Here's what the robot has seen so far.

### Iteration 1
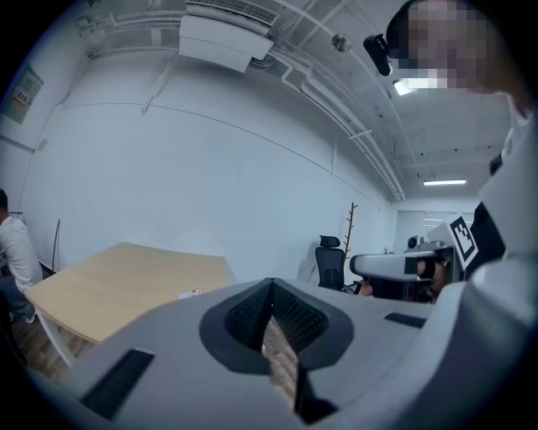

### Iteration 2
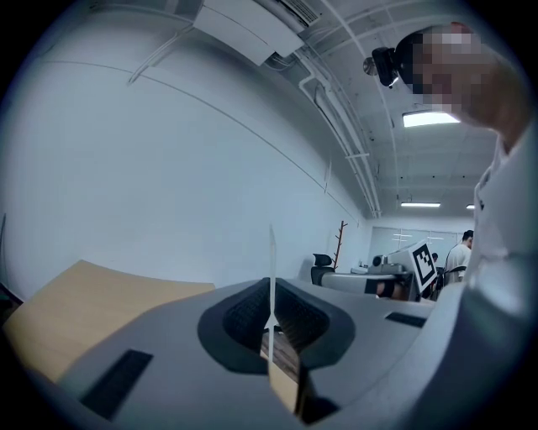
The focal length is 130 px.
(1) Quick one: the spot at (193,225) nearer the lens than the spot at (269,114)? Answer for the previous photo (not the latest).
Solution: yes
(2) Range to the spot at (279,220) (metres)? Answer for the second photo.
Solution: 1.30 metres from the camera.
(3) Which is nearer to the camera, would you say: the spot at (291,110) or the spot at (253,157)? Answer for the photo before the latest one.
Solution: Looks like the spot at (253,157).
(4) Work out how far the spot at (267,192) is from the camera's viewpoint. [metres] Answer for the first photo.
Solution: That's 1.36 metres.
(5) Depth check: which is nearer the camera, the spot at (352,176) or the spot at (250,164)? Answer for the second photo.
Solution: Closer: the spot at (250,164)
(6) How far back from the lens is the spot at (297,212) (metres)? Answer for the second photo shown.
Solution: Roughly 1.47 metres from the viewpoint.
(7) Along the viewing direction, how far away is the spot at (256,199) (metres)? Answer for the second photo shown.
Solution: About 1.11 metres.
